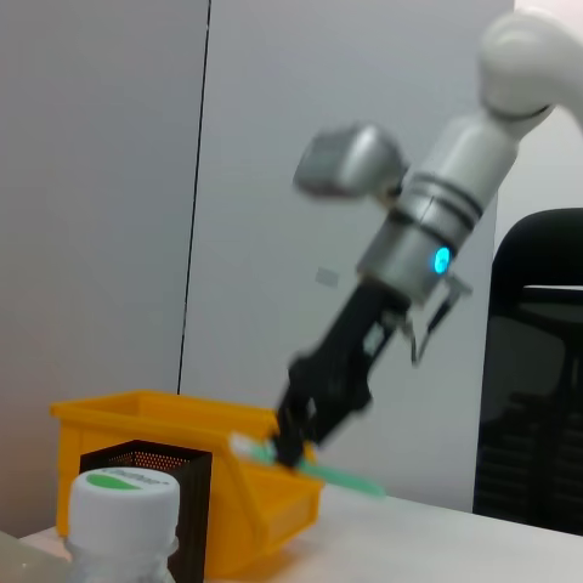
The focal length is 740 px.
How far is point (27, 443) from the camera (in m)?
0.736
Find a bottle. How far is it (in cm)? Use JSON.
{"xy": [124, 509], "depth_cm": 20.6}
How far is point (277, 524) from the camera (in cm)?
59.8
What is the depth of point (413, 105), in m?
0.908
